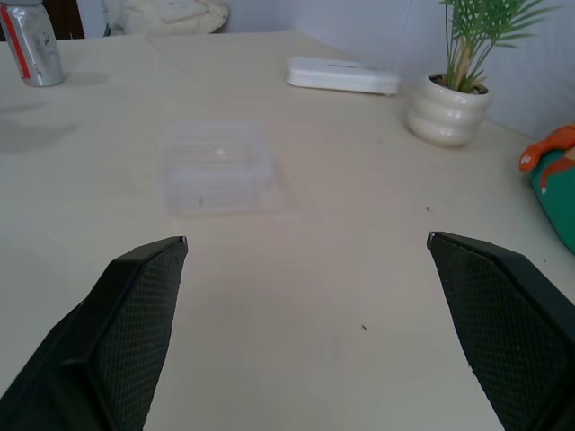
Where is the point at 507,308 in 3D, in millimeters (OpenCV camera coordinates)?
(44, 18, 69)

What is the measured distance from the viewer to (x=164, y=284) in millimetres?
84

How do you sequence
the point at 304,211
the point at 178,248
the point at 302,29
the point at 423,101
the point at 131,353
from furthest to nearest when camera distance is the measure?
the point at 302,29 → the point at 423,101 → the point at 304,211 → the point at 178,248 → the point at 131,353

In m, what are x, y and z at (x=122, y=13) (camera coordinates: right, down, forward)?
(-0.508, -0.643, 1.121)

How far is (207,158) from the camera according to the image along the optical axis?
1.275 feet

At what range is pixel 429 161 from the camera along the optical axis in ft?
1.481

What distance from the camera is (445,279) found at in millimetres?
95

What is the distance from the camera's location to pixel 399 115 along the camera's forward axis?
55.3 cm

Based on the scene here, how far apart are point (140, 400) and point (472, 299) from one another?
75 millimetres

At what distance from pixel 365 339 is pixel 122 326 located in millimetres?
200

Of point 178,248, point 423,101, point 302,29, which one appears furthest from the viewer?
point 302,29

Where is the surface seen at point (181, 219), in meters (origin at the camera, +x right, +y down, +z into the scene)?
(-0.088, 0.004, 0.311)

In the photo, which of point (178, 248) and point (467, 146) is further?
point (467, 146)

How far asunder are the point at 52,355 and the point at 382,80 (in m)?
0.640

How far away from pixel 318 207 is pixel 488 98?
11.21 inches

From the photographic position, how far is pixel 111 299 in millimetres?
65

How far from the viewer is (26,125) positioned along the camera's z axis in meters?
0.404

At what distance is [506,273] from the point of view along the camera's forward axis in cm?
7.0

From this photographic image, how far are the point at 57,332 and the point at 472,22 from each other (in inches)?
19.88

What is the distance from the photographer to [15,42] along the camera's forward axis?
1.457ft

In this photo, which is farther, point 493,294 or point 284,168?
point 284,168

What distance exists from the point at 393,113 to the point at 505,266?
53.1cm

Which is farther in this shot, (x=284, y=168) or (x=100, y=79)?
(x=100, y=79)
